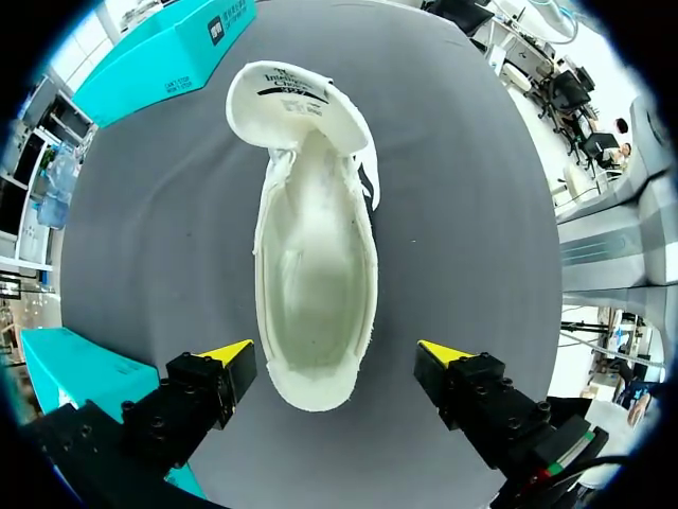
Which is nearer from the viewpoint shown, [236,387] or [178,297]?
[236,387]

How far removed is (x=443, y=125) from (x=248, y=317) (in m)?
0.360

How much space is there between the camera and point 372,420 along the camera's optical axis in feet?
0.672

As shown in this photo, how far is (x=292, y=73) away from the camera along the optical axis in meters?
0.061

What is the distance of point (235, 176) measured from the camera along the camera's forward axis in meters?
0.219

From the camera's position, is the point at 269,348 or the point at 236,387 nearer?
the point at 236,387

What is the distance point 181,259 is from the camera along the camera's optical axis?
0.203 m

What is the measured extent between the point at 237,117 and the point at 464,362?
13.9cm

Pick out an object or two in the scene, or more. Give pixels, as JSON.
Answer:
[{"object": "shoe", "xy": [316, 266]}]

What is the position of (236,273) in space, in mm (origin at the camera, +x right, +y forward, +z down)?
(-101, 209, 13)

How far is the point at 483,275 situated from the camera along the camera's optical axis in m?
0.239

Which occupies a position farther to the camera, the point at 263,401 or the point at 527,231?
the point at 527,231

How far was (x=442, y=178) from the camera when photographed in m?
0.248

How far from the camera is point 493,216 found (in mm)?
252

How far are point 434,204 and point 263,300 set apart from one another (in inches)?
8.54

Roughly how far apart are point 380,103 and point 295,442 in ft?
1.469

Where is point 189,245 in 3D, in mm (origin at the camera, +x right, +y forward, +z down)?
(-161, 205, -16)

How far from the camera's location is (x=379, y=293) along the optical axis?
0.222m
